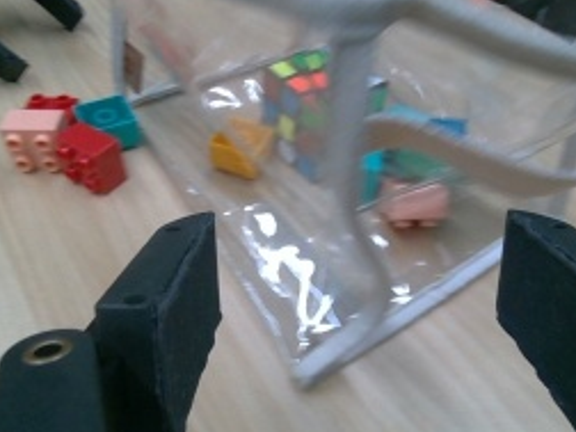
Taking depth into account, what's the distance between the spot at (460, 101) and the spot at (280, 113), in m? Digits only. 0.167
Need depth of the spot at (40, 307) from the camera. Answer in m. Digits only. 0.253
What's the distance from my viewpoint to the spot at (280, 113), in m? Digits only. 0.313
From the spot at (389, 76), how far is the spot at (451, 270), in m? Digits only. 0.199
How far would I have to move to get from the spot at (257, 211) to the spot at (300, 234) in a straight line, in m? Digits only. 0.031
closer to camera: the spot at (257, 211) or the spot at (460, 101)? spot at (257, 211)
